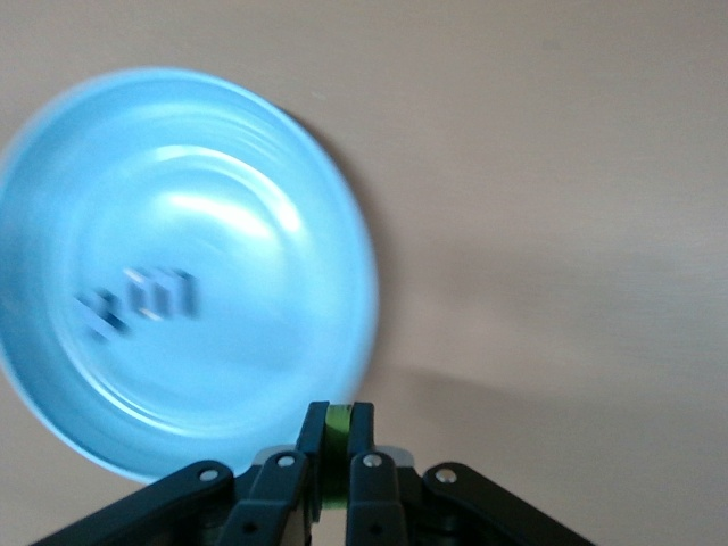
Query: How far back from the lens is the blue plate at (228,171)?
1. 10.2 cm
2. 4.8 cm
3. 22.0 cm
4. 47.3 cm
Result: 3.
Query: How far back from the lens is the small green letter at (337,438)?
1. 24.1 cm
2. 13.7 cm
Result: 2.
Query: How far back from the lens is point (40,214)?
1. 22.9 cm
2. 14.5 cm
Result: 1.
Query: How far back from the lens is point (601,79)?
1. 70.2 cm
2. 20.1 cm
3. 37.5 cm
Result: 2.
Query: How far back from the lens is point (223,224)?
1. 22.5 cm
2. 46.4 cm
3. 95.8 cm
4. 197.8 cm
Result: 1.
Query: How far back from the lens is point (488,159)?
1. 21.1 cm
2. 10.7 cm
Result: 1.
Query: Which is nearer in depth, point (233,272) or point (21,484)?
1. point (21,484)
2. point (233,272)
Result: 2.
